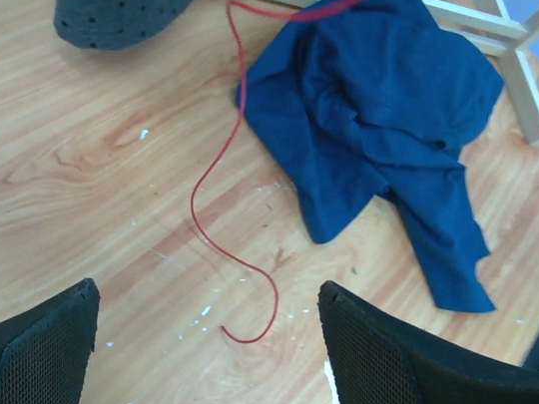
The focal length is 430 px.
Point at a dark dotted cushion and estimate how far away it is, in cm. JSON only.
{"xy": [106, 21], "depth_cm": 30.2}
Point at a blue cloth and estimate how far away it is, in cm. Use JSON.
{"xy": [376, 87], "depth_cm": 37.4}
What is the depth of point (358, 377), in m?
0.112
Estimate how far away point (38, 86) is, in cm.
34.5
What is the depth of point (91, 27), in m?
0.302
